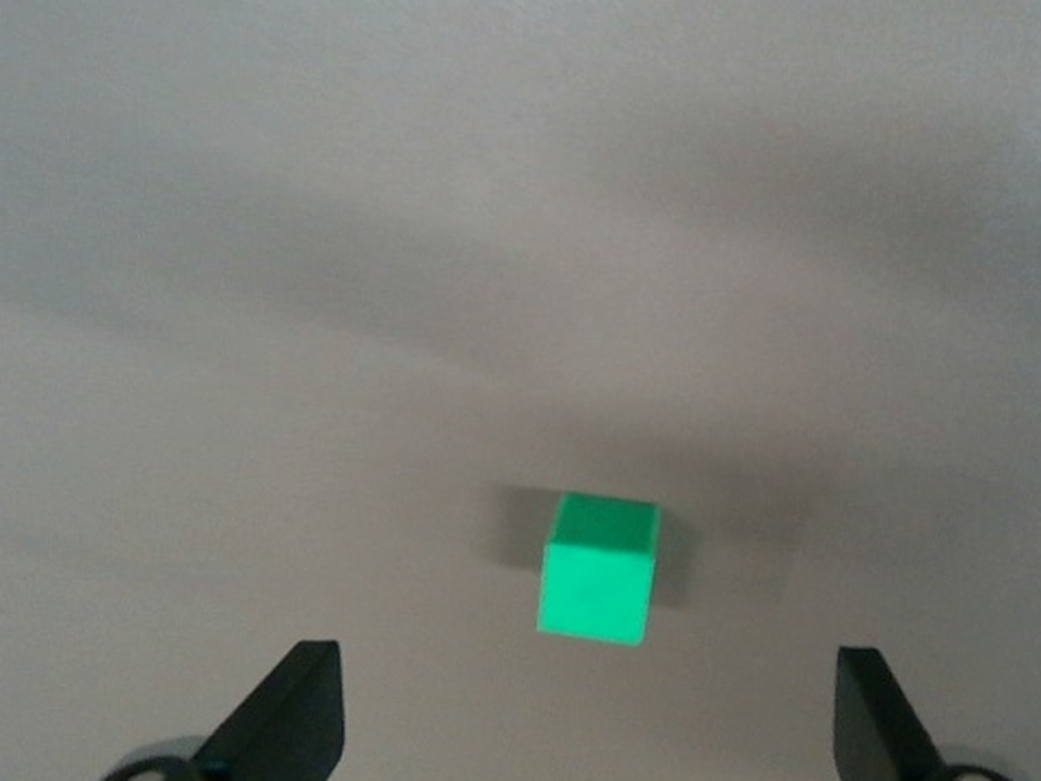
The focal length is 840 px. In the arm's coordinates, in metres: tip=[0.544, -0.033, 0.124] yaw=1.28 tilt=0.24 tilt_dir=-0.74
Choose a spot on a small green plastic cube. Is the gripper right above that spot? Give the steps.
Small green plastic cube: at (600, 563)
Where the gripper would land: (651, 450)
Error right in the picture ≈ -0.014 m
Error up in the picture ≈ -0.027 m
Picture right, in the arm's axes = (cos(yaw), sin(yaw)) = (cos(1.28), sin(1.28)) = (0.287, 0.958)
Picture up, in the arm's axes = (-sin(yaw), cos(yaw)) = (-0.958, 0.287)
Move = error right * picture right + error up * picture up = -0.014 * (0.287, 0.958) + (-0.027) * (-0.958, 0.287) = (0.022, -0.021) m
Goal = tip + move = (0.544, -0.033) + (0.022, -0.021) = (0.566, -0.054) m
Distance to move = sqrt(0.022^2 + (-0.021)^2) = 0.030 m
Lined up (within 0.02 m)? 0.030 >= 0.02, so no
